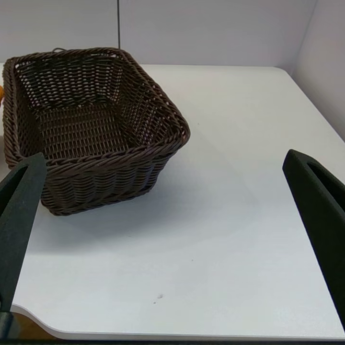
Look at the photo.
- the spot at pixel (188, 19) distance from viewpoint (cm): 67.2
- estimated 3D distance, the spot at pixel (145, 272) to the spot at pixel (201, 70) (cm): 54.4
- depth order the spot at pixel (145, 272) vs the spot at pixel (201, 70) - farther: spot at pixel (201, 70)
